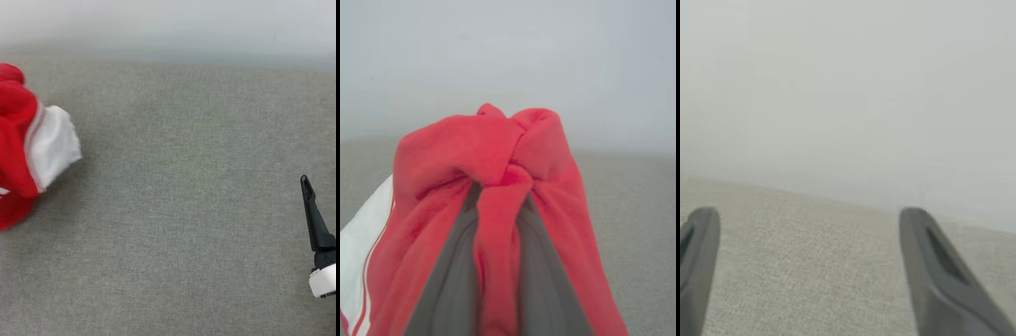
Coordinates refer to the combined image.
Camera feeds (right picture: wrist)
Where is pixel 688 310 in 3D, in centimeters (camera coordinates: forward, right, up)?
(8.1, -2.9, -2.6)

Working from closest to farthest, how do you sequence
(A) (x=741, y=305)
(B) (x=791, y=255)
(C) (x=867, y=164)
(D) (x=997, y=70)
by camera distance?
(A) (x=741, y=305) → (B) (x=791, y=255) → (D) (x=997, y=70) → (C) (x=867, y=164)

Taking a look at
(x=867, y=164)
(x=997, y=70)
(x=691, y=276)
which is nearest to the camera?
(x=691, y=276)

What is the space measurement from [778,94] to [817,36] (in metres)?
0.088

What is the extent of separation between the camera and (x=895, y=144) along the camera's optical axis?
1.832 feet

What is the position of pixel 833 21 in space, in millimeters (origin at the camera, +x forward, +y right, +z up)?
(527, -18, 165)

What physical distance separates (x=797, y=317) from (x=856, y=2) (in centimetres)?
36.6

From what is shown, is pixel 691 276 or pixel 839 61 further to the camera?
pixel 839 61

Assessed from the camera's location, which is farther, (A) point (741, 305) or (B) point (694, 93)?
(B) point (694, 93)

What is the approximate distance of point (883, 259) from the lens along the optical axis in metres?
0.335

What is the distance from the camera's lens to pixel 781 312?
10.72 inches

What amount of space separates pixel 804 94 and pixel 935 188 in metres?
0.197

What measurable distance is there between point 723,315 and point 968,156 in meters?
0.362

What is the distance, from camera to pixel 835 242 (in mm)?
352

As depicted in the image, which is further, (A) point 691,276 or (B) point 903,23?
(B) point 903,23

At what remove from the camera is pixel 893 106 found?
1.779 ft

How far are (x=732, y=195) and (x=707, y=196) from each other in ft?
0.077

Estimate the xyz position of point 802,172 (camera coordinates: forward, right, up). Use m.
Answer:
(0.605, -0.061, -0.005)

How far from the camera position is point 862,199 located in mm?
595

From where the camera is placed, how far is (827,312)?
10.79 inches

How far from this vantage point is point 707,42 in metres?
0.576

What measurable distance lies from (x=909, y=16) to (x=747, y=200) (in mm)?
262

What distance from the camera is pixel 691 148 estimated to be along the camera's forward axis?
2.102ft
